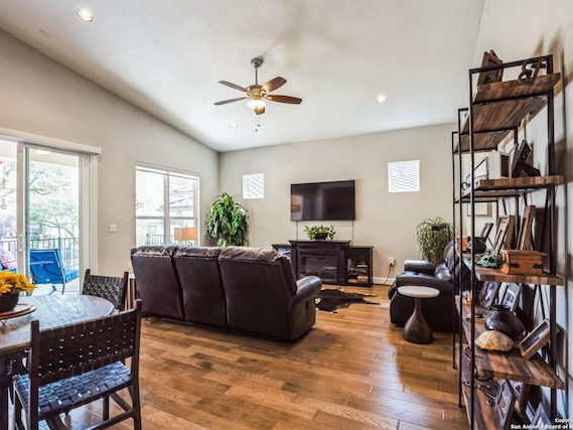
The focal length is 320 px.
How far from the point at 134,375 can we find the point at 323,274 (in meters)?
4.75

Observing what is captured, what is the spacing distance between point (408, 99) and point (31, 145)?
17.2 feet

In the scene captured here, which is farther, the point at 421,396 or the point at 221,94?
the point at 221,94

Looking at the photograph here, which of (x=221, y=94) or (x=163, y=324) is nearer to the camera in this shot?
(x=163, y=324)

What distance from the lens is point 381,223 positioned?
6.08 meters

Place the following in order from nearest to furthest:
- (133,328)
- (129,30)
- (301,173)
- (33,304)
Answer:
(133,328) < (33,304) < (129,30) < (301,173)

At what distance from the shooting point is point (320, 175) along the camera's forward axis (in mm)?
6566

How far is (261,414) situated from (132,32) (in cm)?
404

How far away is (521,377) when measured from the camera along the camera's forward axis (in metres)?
1.41

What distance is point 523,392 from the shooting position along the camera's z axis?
167 centimetres

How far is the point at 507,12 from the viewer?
7.51ft

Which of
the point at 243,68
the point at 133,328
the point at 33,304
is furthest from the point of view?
the point at 243,68

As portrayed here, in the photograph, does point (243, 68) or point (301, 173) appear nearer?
point (243, 68)

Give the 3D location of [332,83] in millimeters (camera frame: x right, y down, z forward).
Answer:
(642, -1839, 4434)

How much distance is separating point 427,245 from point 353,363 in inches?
129

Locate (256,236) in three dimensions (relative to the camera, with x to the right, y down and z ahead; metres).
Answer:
(-0.70, 0.49, 7.23)

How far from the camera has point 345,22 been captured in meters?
3.29

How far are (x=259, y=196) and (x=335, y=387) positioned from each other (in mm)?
5199

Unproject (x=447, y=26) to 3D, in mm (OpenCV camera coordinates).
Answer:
(1646, -1928, 3300)

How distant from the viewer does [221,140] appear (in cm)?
678

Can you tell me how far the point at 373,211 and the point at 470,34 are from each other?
10.8 feet

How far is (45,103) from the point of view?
4041 mm

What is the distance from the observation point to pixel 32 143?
3.95 m
